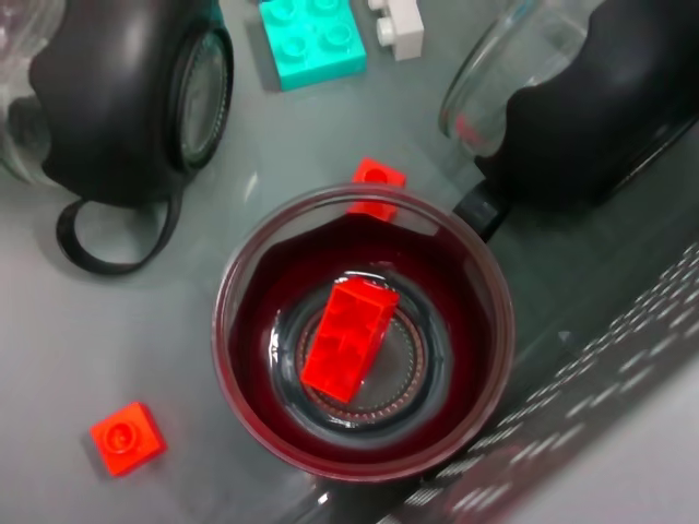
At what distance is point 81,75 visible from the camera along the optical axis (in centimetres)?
16.7

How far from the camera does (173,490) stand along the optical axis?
0.199 meters

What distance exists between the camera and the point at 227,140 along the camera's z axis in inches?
9.18

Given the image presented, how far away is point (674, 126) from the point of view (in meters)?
0.181

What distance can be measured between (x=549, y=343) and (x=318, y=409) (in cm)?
7.5

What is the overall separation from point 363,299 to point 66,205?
110 millimetres

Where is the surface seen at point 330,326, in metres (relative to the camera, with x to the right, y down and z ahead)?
(-0.003, 0.018, 0.194)

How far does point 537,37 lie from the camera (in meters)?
0.171

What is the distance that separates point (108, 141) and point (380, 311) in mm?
86

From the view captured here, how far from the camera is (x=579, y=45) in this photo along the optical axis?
16.8 cm

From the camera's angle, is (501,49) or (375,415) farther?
(375,415)

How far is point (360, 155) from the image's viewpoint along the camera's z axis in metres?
0.231

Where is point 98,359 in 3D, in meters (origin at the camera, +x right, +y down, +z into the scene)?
(-0.077, 0.029, 0.211)

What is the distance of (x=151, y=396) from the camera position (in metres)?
0.208

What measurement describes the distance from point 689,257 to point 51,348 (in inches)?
7.41

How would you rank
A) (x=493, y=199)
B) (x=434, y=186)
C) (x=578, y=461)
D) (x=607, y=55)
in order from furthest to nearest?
(x=434, y=186), (x=493, y=199), (x=607, y=55), (x=578, y=461)

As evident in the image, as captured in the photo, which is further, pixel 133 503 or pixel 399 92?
pixel 399 92

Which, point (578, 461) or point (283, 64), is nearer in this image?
point (578, 461)

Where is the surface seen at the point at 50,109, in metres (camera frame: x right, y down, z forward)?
(-0.073, -0.040, 0.169)

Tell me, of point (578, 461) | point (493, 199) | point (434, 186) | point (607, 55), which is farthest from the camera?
point (434, 186)

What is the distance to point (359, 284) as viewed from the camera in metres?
0.197

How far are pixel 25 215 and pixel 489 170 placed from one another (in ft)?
0.501

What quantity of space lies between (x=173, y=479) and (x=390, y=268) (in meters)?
0.091
